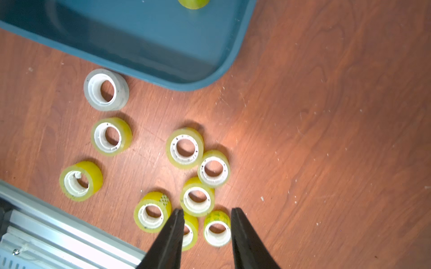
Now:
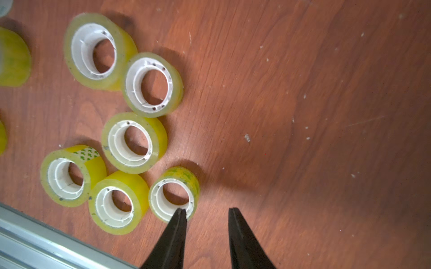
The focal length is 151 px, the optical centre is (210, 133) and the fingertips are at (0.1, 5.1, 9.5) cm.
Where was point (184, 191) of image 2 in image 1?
[224, 227]
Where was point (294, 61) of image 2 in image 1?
[292, 162]
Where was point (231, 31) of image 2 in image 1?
[260, 142]
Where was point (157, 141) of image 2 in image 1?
[213, 200]
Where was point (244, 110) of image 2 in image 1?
[262, 184]
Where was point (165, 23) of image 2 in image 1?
[223, 132]
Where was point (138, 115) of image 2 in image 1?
[204, 185]
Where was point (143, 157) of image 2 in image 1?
[202, 207]
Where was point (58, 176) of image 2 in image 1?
[144, 213]
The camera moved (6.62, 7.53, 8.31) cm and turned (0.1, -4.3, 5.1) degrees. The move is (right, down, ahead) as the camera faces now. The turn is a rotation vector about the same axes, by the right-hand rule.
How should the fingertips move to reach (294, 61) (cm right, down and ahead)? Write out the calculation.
In image 1: (292, 162)
Lens distortion: small
With the camera's turn undone = (292, 162) rotated by (-0.1, 4.3, -5.1) degrees = (310, 155)
Shift in y = 155 − 61 = 94 px
Pixels from centre = 155 − 133 = 22 px
Depth = (focal length × move down − pixels from centre × move ahead) ÷ shift = (151 × 7.53 − 22 × 8.31) ÷ 94 = (1137.03 − 182.82) ÷ 94 = 954.21 ÷ 94 = 10.2 cm
Right of the camera ≈ 5.7 cm
Down from the camera ≈ -4.5 cm
From the fingertips = (right, down, depth) − fingertips = (5.7, -4.5, 10.2) − (0.1, 5.1, 9.5) = (5.6, -9.6, 0.7) cm
Between the fingers? no
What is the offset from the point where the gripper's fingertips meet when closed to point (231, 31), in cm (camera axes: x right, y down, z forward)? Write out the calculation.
In image 1: (260, 142)
Lens distortion: small
With the camera's turn undone = (260, 142) rotated by (-0.1, 4.3, -5.1) degrees = (274, 137)
Shift in y = 137 − 31 = 106 px
Pixels from centre = 137 − 133 = 4 px
Depth = (focal length × move down − pixels from centre × move ahead) ÷ shift = (151 × 7.53 − 4 × 8.31) ÷ 106 = (1137.03 − 33.24) ÷ 106 = 1103.79 ÷ 106 = 10.4 cm
Right of the camera ≈ 1.5 cm
Down from the camera ≈ -6.5 cm
From the fingertips = (right, down, depth) − fingertips = (1.5, -6.5, 10.4) − (0.1, 5.1, 9.5) = (1.4, -11.6, 0.9) cm
Between the fingers? no
